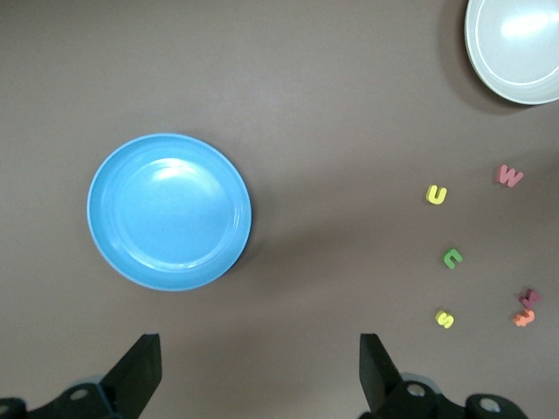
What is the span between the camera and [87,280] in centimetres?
44.5

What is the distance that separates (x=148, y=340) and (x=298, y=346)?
38.6 centimetres

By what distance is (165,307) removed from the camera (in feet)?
1.52

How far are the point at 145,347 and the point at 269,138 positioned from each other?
0.34 m

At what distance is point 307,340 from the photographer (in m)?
0.49

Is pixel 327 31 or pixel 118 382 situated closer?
pixel 118 382

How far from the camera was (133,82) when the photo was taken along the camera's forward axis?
0.41m

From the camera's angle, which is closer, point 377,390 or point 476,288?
point 377,390

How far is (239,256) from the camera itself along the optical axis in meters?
0.46

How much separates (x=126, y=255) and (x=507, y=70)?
1.794 ft

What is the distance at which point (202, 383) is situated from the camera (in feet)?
1.60

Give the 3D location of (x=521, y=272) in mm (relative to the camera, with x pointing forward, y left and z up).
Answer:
(502, -357, -89)

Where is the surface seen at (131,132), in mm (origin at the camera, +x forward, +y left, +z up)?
(415, 186, 100)

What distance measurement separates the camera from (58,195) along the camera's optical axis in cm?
42.1

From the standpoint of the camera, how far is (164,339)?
47.0 cm

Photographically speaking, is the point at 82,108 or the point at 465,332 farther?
the point at 465,332

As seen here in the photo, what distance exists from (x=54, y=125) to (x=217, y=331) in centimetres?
33.7
